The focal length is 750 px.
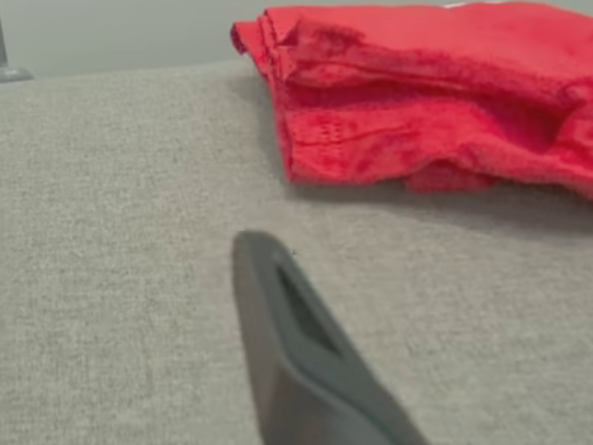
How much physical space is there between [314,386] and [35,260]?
171 millimetres

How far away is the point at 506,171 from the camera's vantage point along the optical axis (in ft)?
0.821

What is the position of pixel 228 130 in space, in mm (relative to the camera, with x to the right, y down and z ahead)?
(-29, -39, 313)

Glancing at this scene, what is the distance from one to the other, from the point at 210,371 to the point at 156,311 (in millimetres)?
28

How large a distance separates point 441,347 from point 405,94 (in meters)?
0.089

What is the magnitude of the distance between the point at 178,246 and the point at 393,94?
0.089 m

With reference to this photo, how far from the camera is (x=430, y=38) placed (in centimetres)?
27.8

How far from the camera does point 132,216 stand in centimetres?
25.6

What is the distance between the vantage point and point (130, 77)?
1.231 feet

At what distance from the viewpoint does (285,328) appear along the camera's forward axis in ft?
0.299

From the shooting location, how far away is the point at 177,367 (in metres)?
0.203

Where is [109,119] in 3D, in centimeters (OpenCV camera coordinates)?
(-8.3, -4.7, 32.1)

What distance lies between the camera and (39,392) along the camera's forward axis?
190 millimetres

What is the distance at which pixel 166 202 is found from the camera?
26.5 cm

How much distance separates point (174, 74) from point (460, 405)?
0.770ft

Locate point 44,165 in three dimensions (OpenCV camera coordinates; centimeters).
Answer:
(-10.0, -2.4, 28.3)

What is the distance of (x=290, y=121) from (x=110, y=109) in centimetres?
10.7

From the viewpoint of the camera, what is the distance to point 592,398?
0.214 m
